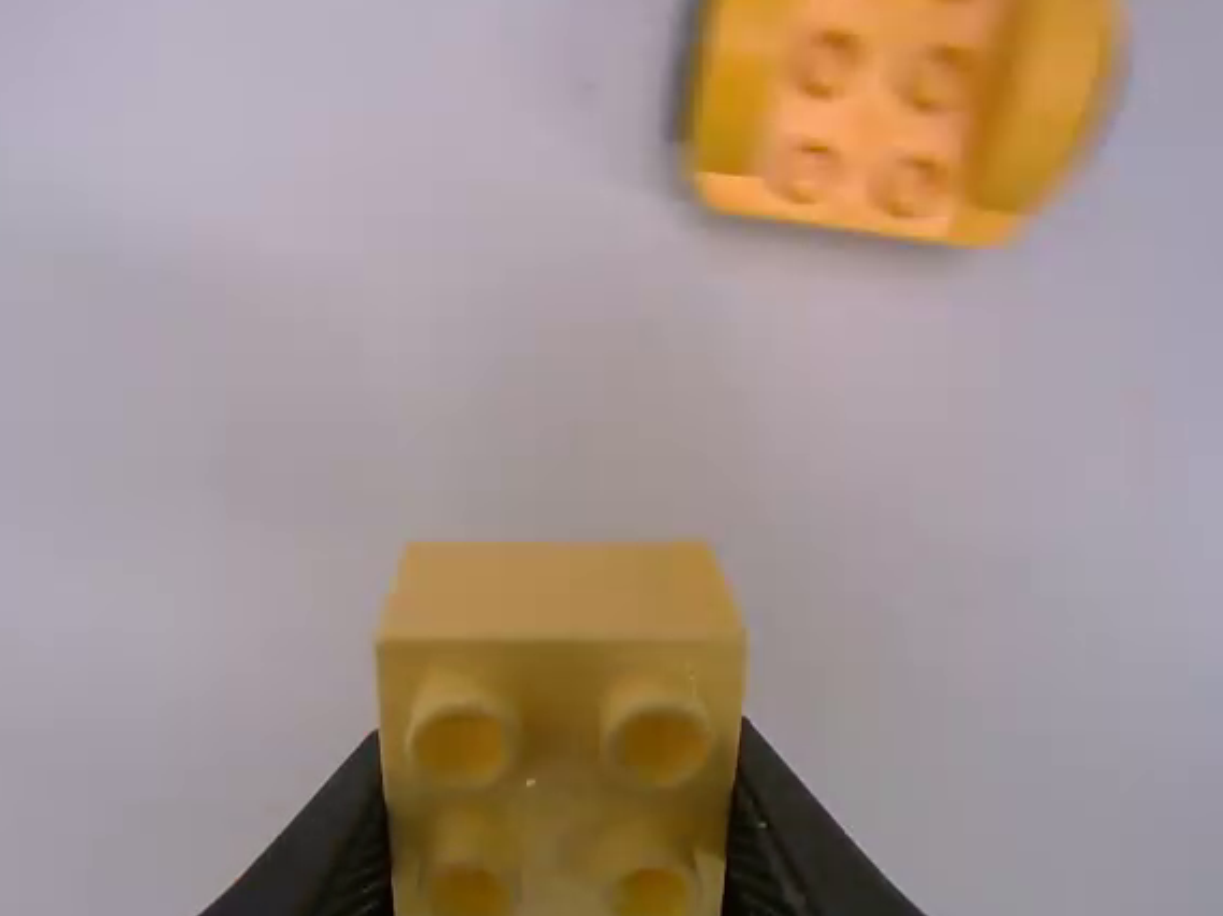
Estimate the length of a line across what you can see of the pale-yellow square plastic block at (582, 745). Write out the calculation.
Physical span: about 3.3 cm
Edge pixels: (382, 747), (736, 744)
Span in pixels = sqrt((736 - 382)^2 + (747 - 744)^2) = 354 px
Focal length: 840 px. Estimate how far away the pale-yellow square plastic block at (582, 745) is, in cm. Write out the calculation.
Distance = focal length * physical span / span in pixels = 840 * 3.3 / 354 = 7.8 cm
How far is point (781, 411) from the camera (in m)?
0.157
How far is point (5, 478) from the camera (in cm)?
18.2
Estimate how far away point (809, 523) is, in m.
0.161
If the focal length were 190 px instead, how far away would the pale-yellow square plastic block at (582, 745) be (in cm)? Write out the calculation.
Distance = focal length * physical span / span in pixels = 190 * 3.3 / 354 = 1.8 cm
